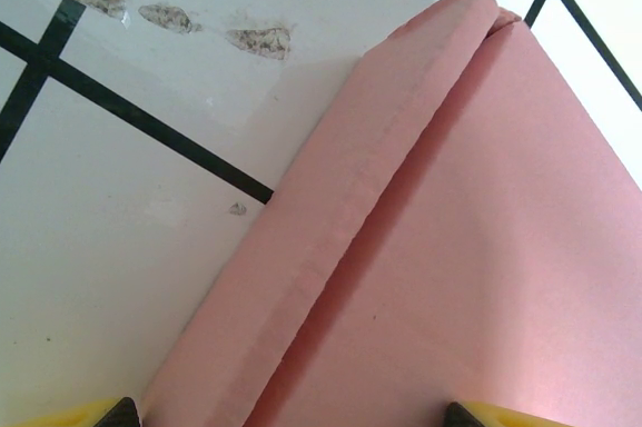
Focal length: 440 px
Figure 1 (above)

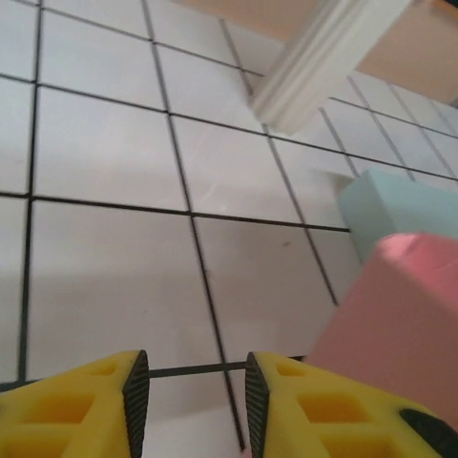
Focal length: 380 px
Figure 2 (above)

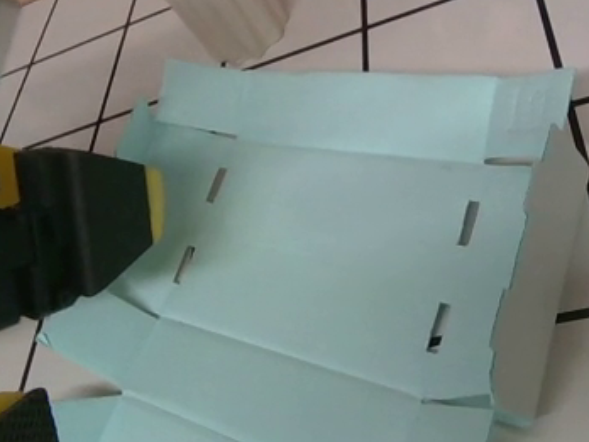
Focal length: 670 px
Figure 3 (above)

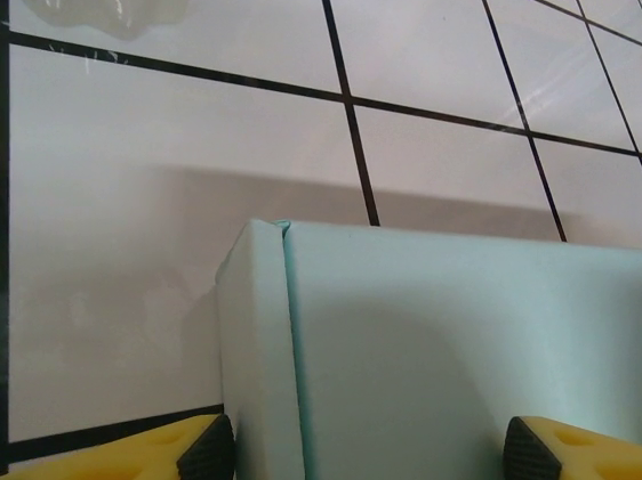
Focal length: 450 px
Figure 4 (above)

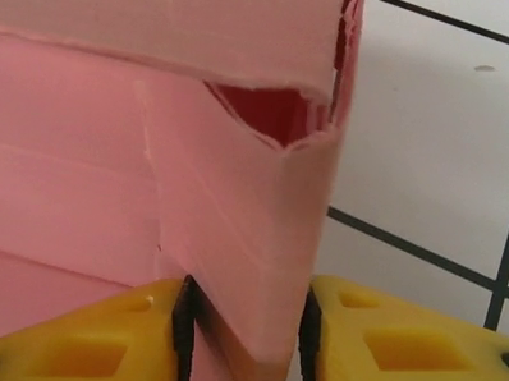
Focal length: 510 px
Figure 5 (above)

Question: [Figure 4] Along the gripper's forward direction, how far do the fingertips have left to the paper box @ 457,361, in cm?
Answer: In the gripper's forward direction, the gap from the tips to the paper box @ 457,361 measures 0.9 cm.

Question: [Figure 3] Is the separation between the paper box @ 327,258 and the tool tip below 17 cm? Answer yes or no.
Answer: no

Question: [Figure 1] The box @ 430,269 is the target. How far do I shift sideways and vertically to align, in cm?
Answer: Before approaching the box @ 430,269, the arm must first move 2.6 cm to the right and 3.4 cm up.

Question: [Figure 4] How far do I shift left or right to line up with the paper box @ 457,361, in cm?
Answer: The arm's lateral step to align the jaws with the paper box @ 457,361 is 1.9 cm to the right.

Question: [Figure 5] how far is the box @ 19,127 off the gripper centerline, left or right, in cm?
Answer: Measured sideways from the fingers, the position of the box @ 19,127 is 5.4 cm to the left.

